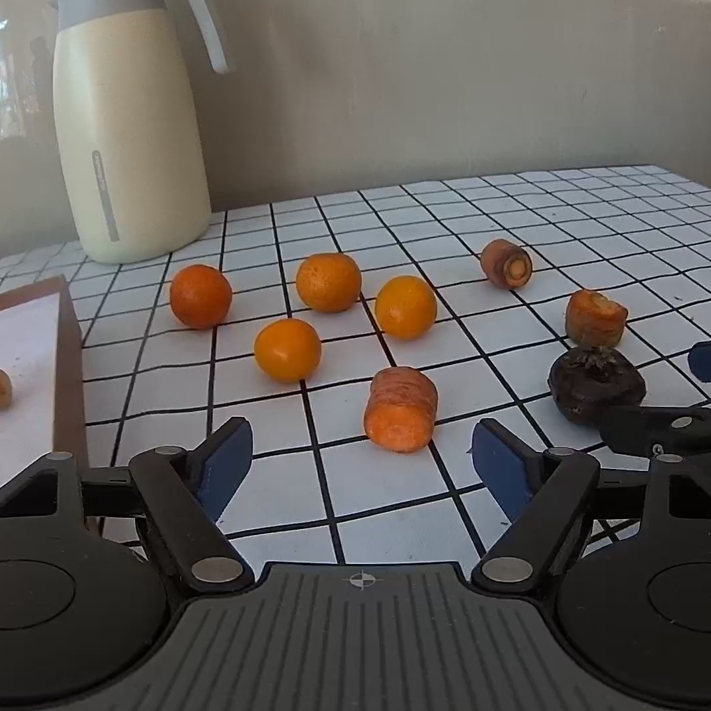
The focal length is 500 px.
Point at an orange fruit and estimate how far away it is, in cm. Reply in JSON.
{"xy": [328, 279], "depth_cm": 29.2}
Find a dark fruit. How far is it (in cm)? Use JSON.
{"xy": [588, 381], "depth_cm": 19.5}
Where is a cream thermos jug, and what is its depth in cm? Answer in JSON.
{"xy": [125, 124], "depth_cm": 35.3}
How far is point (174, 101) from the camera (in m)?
0.38
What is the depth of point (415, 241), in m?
0.40
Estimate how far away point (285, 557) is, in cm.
15.9
